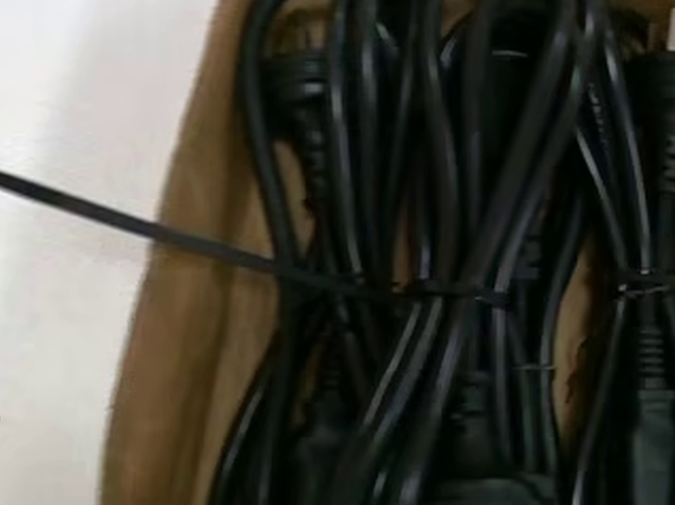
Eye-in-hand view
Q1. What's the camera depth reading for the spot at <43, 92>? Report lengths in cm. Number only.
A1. 26.2

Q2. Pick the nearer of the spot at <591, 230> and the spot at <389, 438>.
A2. spot at <389, 438>

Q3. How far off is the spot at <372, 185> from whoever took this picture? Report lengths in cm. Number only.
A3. 22.3

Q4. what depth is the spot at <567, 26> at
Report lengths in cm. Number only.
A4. 21.2

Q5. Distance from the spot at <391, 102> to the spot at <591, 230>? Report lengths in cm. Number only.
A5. 7.8

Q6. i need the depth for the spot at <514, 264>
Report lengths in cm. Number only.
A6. 20.3

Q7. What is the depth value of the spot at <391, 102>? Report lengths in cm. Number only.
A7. 22.5

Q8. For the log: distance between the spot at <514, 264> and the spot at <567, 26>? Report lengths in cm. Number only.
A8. 6.5

